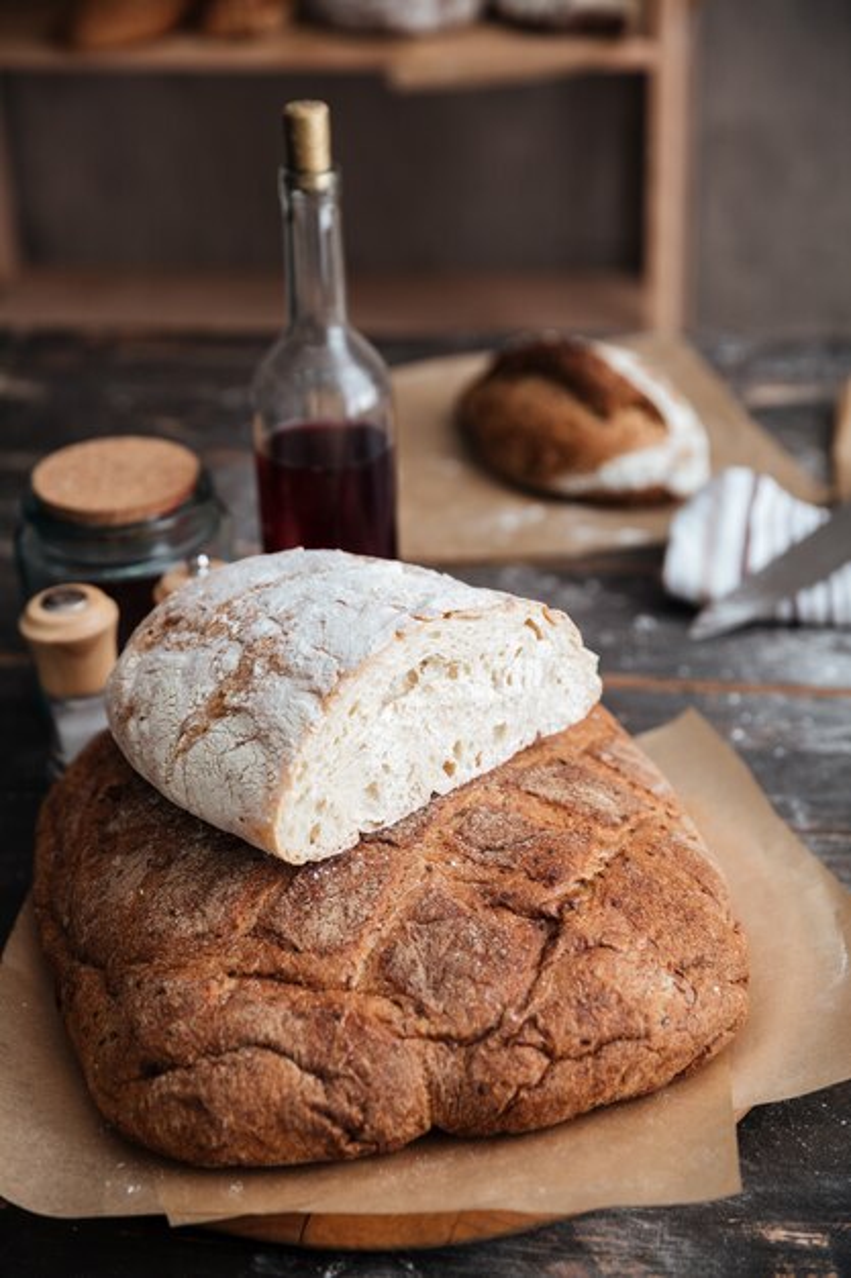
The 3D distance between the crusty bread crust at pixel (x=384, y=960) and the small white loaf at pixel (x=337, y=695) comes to 0.1 m.
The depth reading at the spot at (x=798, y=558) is 1.4 m.
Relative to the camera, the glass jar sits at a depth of 1.3 m.
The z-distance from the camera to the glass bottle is 1.3 m.
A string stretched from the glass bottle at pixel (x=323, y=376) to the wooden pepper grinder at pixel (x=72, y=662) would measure 0.2 m.
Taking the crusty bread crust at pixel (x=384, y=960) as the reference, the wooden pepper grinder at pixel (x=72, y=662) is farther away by 0.2 m.
